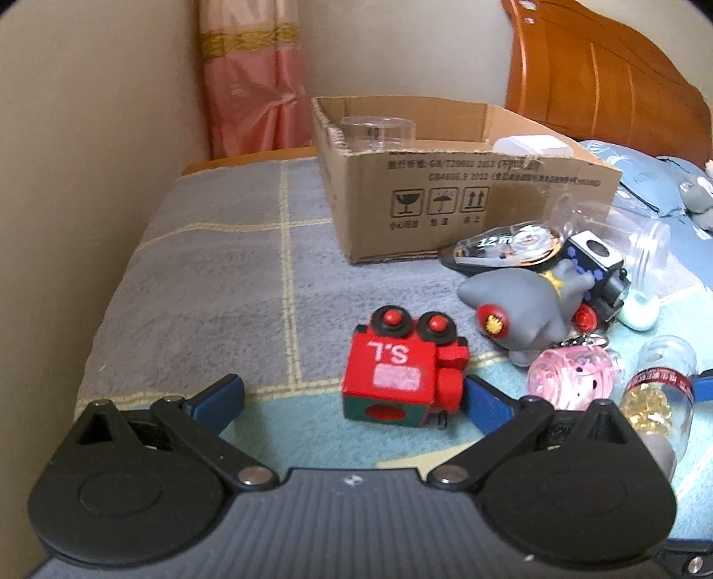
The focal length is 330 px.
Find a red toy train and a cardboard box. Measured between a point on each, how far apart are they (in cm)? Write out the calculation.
Red toy train: pixel (404, 364), depth ≈ 12.9 cm
Cardboard box: pixel (397, 204), depth ≈ 19.2 cm
Offset across the image ≈ 8.3 cm
Depth offset = 19.2 − 12.9 = 6.3 cm
Total distance = √(offset across the image² + depth offset²) = √(8.3² + 6.3²) = 10.4 cm
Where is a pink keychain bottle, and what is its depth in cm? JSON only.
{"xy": [570, 377], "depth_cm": 12.1}
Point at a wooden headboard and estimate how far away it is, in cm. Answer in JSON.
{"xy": [585, 75], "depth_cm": 73.9}
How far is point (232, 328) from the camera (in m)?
0.17
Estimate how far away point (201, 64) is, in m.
0.55
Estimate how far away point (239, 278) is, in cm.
20.5
